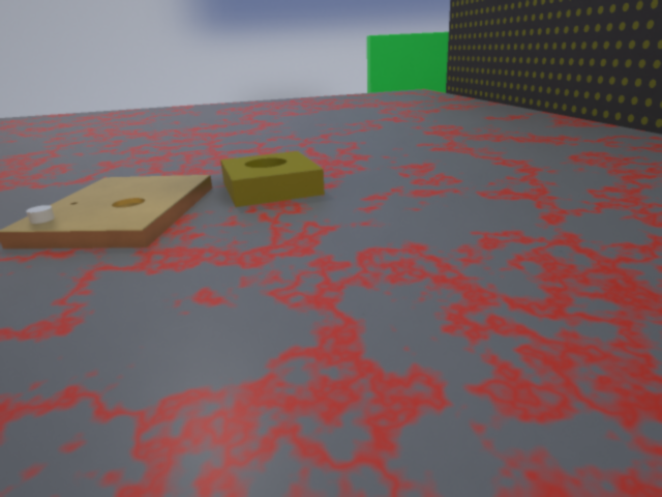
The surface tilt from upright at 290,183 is 0°.
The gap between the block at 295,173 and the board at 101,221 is 1.1cm.
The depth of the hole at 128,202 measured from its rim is 0.4cm.
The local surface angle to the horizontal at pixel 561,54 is 90°.
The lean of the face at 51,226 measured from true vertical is 88°.
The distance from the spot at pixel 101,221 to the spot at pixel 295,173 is 13.9cm.
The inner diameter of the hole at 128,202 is 2.3cm.
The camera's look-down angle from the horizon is 24°.
